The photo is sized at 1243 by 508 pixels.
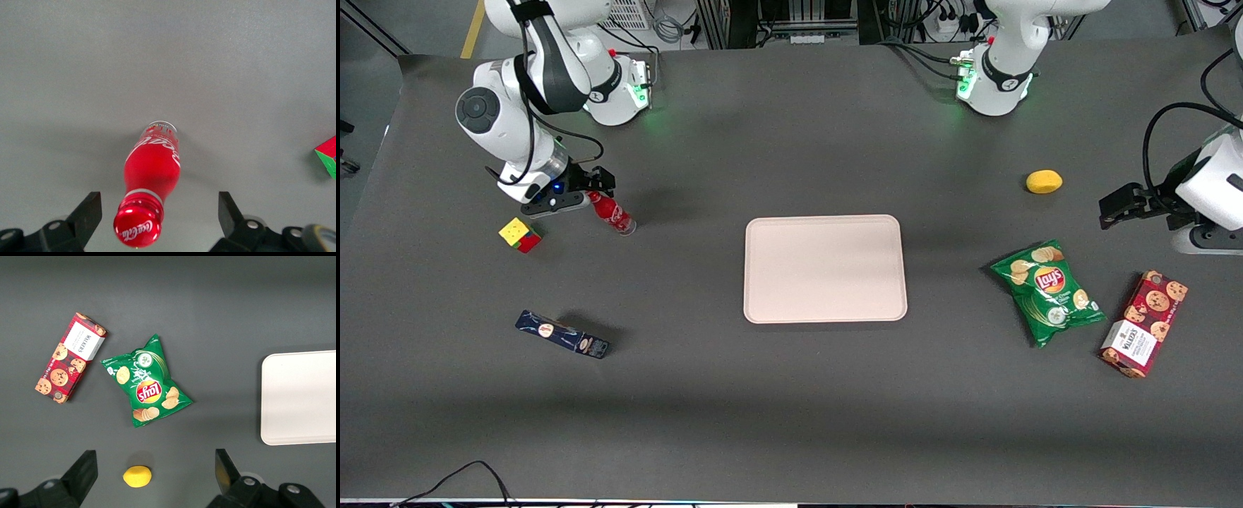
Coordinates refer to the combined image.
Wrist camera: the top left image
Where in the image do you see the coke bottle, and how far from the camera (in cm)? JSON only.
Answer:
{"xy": [150, 184], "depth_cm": 14.7}

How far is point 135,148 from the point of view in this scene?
18.9 cm

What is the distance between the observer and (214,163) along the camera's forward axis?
298 millimetres

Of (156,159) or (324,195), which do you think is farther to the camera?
(324,195)

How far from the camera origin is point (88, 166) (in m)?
0.30

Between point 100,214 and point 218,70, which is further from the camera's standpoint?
point 218,70

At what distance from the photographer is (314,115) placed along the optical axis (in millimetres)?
279

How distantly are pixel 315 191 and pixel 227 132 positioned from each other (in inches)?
6.57

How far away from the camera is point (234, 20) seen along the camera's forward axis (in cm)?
25.6

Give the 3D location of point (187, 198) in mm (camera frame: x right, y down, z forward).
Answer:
(26, 111, 311)

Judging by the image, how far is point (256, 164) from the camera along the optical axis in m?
0.30

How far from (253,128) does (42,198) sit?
341 mm

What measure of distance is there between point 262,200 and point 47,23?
1.297 feet

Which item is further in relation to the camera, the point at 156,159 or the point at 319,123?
the point at 319,123

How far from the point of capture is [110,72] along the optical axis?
274 millimetres

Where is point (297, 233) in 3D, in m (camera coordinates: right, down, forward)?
(0.056, 0.047, 0.088)

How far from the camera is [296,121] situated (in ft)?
0.92

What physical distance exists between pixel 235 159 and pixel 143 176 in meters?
0.18
